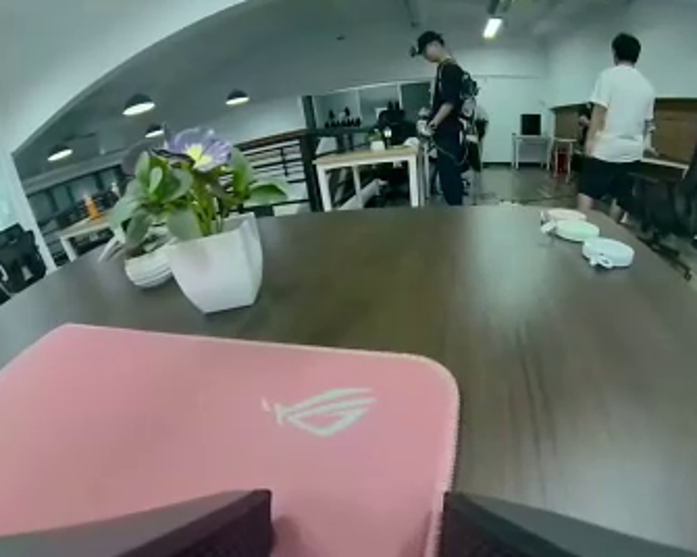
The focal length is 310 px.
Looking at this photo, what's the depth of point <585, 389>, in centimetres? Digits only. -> 12.6
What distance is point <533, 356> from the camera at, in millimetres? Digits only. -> 155
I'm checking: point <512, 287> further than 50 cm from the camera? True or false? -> False
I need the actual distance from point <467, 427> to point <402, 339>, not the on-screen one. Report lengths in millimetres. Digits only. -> 75
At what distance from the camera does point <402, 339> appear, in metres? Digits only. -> 0.190
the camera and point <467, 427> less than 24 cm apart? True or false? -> True
